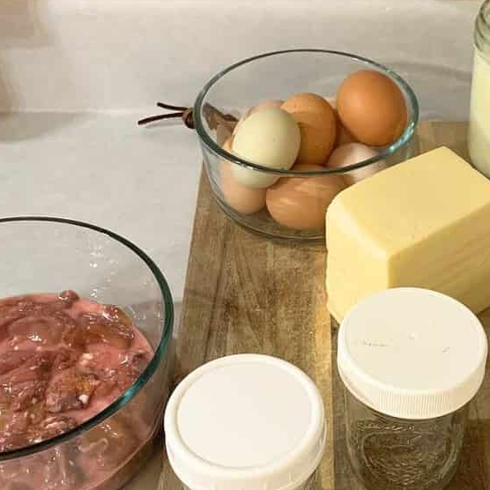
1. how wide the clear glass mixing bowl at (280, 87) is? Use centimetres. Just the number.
14.0
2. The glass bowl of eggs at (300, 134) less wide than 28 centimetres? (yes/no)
yes
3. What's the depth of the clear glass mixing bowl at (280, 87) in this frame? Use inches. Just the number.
39.4
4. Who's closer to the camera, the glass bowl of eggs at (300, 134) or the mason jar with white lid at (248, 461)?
mason jar with white lid
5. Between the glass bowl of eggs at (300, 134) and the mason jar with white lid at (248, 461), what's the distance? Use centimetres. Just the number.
28.0
